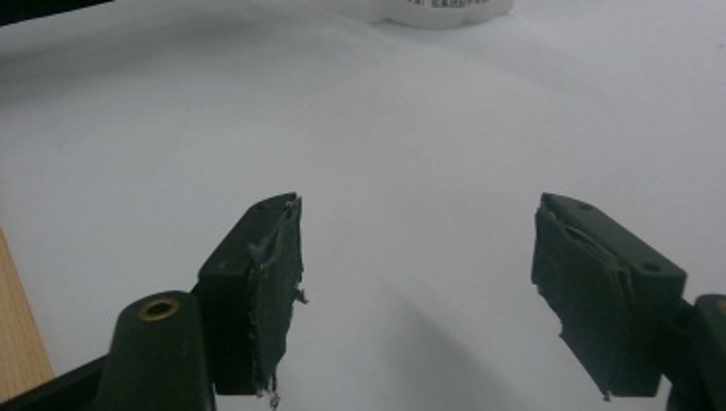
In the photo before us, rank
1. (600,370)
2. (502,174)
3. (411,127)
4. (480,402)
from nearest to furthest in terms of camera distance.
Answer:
1. (600,370)
2. (480,402)
3. (502,174)
4. (411,127)

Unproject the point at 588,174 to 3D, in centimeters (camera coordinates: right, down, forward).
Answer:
(10.0, -1.4, 18.5)

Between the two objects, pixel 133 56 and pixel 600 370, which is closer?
pixel 600 370

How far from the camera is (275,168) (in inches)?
7.77

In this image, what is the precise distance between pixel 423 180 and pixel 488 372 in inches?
3.38

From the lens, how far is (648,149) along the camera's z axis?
0.194m

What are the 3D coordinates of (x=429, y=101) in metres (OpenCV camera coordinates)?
(0.036, -0.056, 0.228)

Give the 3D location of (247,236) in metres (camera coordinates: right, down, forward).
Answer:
(-0.022, 0.006, 0.082)

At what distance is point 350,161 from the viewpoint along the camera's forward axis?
0.653 feet

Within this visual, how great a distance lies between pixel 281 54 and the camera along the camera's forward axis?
0.274 meters

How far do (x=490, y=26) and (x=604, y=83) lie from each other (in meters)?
0.091

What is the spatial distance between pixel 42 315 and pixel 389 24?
0.253 metres

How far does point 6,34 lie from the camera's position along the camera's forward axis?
1.009 feet

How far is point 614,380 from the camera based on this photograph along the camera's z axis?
70 mm

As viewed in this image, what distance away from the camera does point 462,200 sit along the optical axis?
0.178 meters

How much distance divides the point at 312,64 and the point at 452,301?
17.7 centimetres

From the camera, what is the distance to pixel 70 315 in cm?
15.1

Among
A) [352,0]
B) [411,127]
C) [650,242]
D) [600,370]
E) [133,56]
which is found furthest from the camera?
[352,0]

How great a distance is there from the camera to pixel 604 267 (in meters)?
0.071

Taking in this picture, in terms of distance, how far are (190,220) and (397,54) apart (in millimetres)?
162

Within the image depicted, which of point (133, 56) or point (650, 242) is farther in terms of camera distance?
point (133, 56)

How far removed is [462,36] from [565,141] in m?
0.116

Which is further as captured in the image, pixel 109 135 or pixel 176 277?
pixel 109 135
